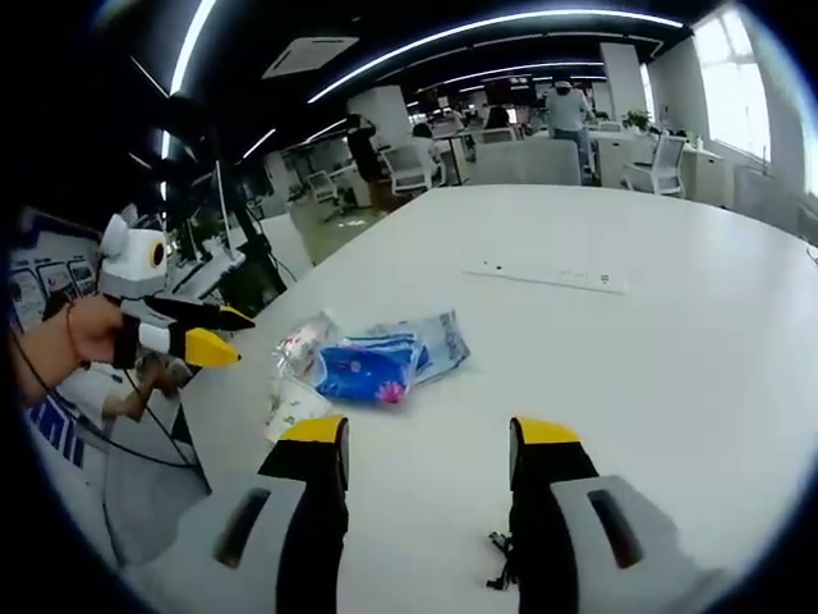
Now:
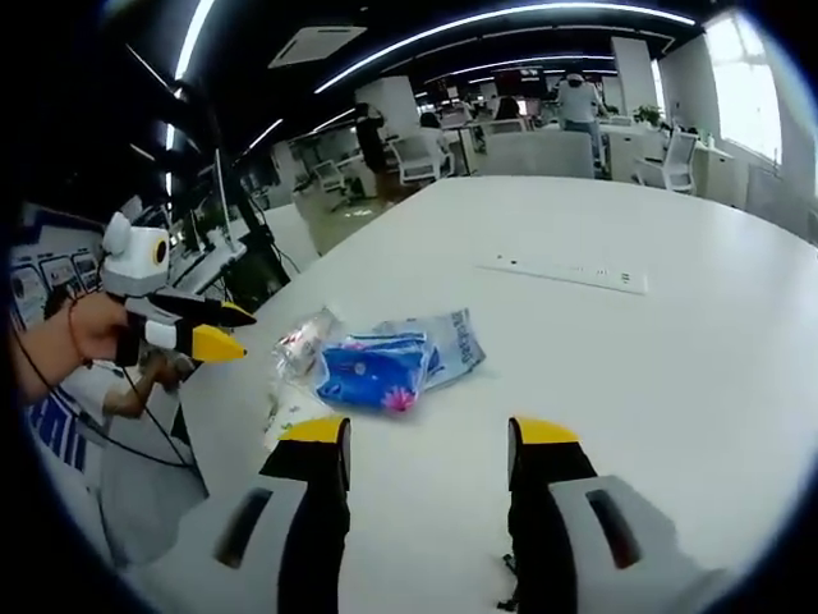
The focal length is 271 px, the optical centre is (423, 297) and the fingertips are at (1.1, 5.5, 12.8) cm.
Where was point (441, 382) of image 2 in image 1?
[429, 377]
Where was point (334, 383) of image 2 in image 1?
[331, 380]
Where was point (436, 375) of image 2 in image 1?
[425, 371]
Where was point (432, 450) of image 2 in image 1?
[424, 440]
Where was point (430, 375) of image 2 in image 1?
[420, 371]
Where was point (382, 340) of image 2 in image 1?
[376, 341]
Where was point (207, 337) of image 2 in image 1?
[201, 340]
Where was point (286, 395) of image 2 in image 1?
[288, 391]
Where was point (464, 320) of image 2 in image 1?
[451, 321]
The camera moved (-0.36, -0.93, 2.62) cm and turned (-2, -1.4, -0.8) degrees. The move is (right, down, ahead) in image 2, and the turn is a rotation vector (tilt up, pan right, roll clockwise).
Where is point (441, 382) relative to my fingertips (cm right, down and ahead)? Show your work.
In image 1: (429, 377)
Lens distortion: small
With the camera's turn undone = (429, 377) rotated by (2, 1.4, 0.8) degrees = (434, 367)
Disparity in y = 367 - 382 = -15 px
Pixels from centre = 367 - 297 = 70 px
Depth = (focal length * move down - pixels from centre * move ahead) / disparity = (271 * (-0.93) - 70 * 2.62) / (-15) = (-252.03 - 183.4) / (-15) = -435.43 / (-15) = 29.0 cm
Right of the camera: about 2.0 cm
Down from the camera: about 9.4 cm
Offset = (right, down, depth) - fingertips = (2.0, 9.4, 29.0) - (1.1, 5.5, 12.8) = (0.9, 3.9, 16.2) cm
If I closed now, would that point be between the fingertips? no
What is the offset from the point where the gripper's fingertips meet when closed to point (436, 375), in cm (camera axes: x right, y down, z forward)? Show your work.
In image 1: (425, 371)
Lens distortion: small
With the camera's turn undone = (425, 371) rotated by (2, 1.4, 0.8) degrees = (431, 361)
Disparity in y = 361 - 375 = -14 px
Pixels from centre = 361 - 297 = 64 px
Depth = (focal length * move down - pixels from centre * move ahead) / disparity = (271 * (-0.93) - 64 * 2.62) / (-14) = (-252.03 - 167.68) / (-14) = -419.71 / (-14) = 30.0 cm
Right of the camera: about 1.5 cm
Down from the camera: about 8.9 cm
Offset = (right, down, depth) - fingertips = (1.5, 8.9, 30.0) - (1.1, 5.5, 12.8) = (0.4, 3.4, 17.2) cm
If I closed now, would that point be between the fingertips? no
